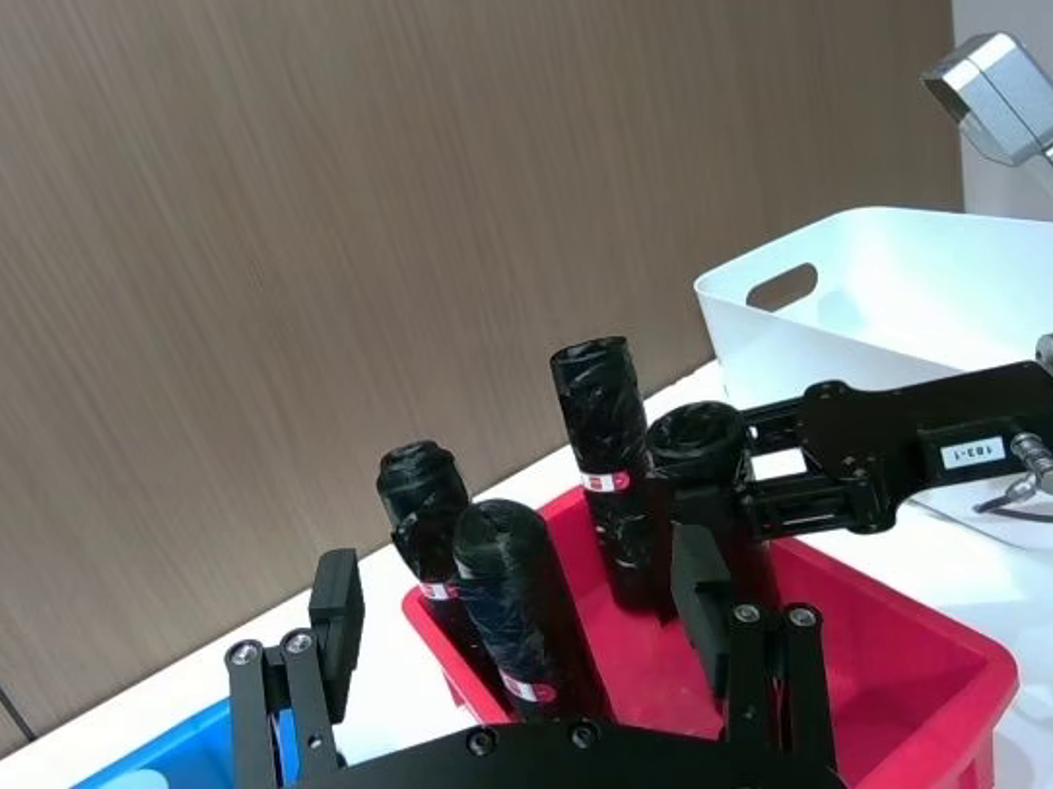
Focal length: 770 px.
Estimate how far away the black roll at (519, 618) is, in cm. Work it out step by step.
Actual size ≈ 4.0 cm
Edges: (481, 633), (572, 600)
Size in pixels = √((572 − 481)² + (633 − 600)²) = 97 px
Depth = focal length × actual size ÷ size in pixels = 770 × 4.0 ÷ 97 = 31.8 cm
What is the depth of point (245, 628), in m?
0.563
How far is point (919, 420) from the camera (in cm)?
29.6
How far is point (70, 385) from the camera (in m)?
0.486
